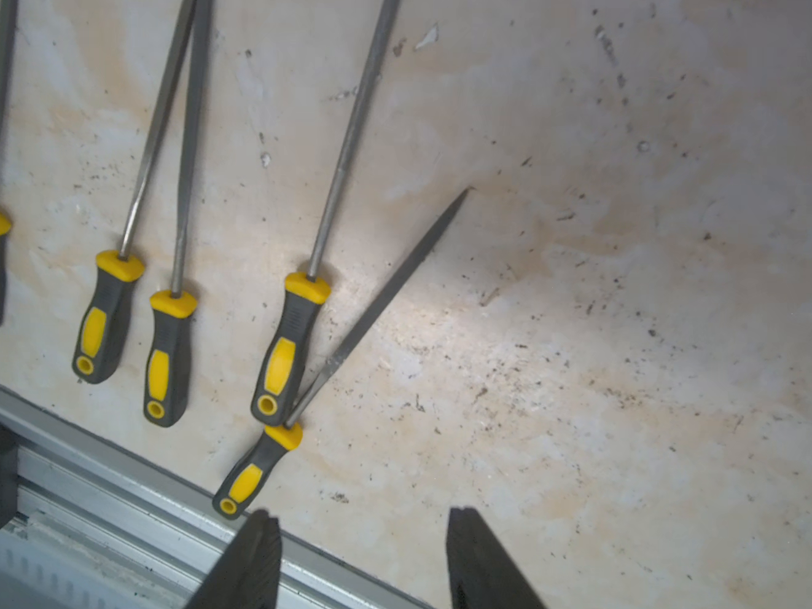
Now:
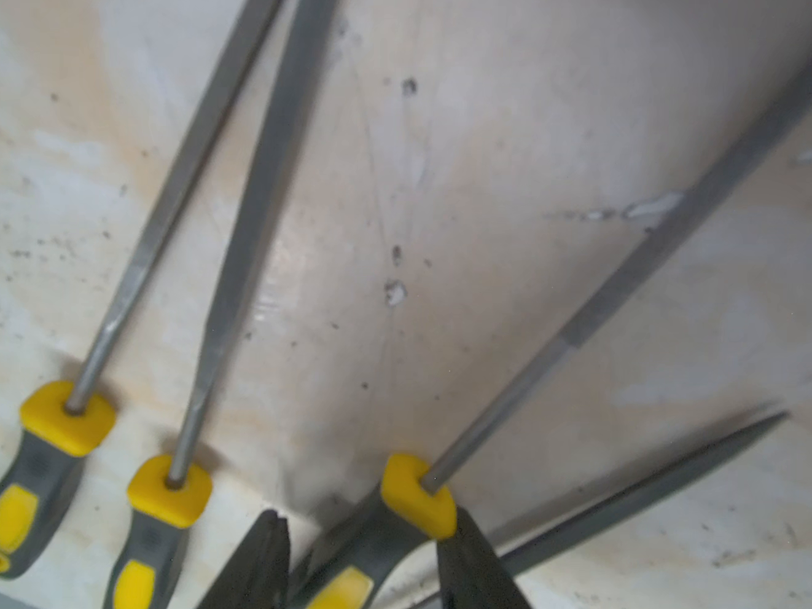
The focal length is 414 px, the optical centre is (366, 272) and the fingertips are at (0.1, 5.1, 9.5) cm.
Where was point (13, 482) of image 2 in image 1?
[93, 306]
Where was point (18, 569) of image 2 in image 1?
[98, 375]
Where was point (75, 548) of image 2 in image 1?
[130, 379]
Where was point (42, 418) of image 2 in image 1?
[106, 259]
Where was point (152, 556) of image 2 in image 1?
[167, 344]
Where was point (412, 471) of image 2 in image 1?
[299, 270]
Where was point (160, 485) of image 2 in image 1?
[167, 296]
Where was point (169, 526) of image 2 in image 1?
[174, 318]
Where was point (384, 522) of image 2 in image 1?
[292, 303]
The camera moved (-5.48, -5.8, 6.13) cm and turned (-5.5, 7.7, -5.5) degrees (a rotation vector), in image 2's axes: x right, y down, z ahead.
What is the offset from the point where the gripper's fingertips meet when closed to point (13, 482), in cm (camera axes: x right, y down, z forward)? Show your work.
Match in image 1: (93, 306)
Lens distortion: small
With the camera's turn undone = (93, 306) rotated by (5.5, -7.7, 5.5) degrees = (5, 236)
Disparity in y = 236 - 482 = -246 px
Pixels from centre = 236 - 272 = -36 px
Depth = (focal length * move down - pixels from centre * move ahead) / disparity = (414 * (-5.8) - (-36) * 6.13) / (-246) = (-2401.2 - (-220.68)) / (-246) = -2180.52 / (-246) = 8.9 cm
Right of the camera ~ -7.6 cm
Down from the camera ~ 4.2 cm
Offset = (right, down, depth) - fingertips = (-7.6, 4.2, 8.9) - (0.1, 5.1, 9.5) = (-7.7, -0.9, -0.6) cm
If I closed now, would that point be between the fingertips? no
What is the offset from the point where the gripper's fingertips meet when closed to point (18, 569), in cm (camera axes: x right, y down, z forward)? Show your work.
Match in image 1: (98, 375)
Lens distortion: small
With the camera's turn undone = (98, 375) rotated by (5.5, -7.7, 5.5) degrees = (9, 311)
Disparity in y = 311 - 569 = -258 px
Pixels from centre = 311 - 272 = 39 px
Depth = (focal length * move down - pixels from centre * move ahead) / disparity = (414 * (-5.8) - 39 * 6.13) / (-258) = (-2401.2 - 239.07) / (-258) = -2640.27 / (-258) = 10.2 cm
Right of the camera ~ -8.6 cm
Down from the camera ~ 6.8 cm
Offset = (right, down, depth) - fingertips = (-8.6, 6.8, 10.2) - (0.1, 5.1, 9.5) = (-8.7, 1.7, 0.7) cm
If I closed now, would that point be between the fingertips? no
